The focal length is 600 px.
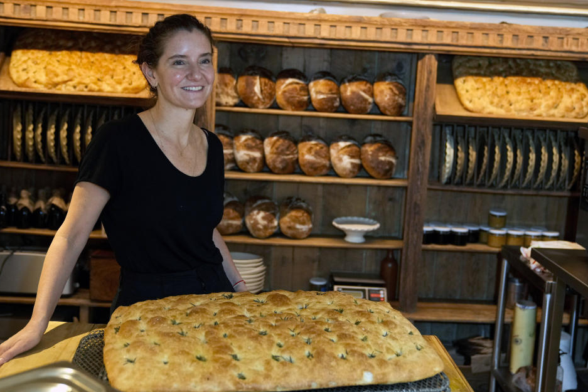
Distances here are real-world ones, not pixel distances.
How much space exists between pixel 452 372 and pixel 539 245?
150 centimetres

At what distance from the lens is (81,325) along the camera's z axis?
1460 millimetres

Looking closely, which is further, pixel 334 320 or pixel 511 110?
pixel 511 110

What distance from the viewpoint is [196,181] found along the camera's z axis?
69.4 inches

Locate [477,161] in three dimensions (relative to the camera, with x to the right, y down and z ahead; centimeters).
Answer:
(106, -20, 347)

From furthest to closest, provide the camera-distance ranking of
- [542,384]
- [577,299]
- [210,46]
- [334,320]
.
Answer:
[577,299], [542,384], [210,46], [334,320]

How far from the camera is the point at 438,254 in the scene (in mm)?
3830

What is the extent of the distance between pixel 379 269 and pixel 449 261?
0.45 metres

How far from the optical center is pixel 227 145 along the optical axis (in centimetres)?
337

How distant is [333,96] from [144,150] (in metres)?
1.84

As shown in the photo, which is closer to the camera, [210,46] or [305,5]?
[210,46]

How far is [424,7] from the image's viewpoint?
3.51 meters

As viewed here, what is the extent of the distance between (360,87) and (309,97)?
0.30 metres

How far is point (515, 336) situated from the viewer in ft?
8.55

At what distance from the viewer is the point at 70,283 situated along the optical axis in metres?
3.35

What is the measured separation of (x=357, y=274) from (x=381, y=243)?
358mm

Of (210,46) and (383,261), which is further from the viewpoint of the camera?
(383,261)

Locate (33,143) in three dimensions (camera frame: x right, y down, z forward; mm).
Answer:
(-1434, -290, 3303)

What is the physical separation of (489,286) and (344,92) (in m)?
1.59

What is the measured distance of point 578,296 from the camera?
3297 millimetres

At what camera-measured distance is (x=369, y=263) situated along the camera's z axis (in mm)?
3820

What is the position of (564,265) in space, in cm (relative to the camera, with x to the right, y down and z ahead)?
(93, 24, 207)

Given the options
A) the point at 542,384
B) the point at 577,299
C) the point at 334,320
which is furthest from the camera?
the point at 577,299
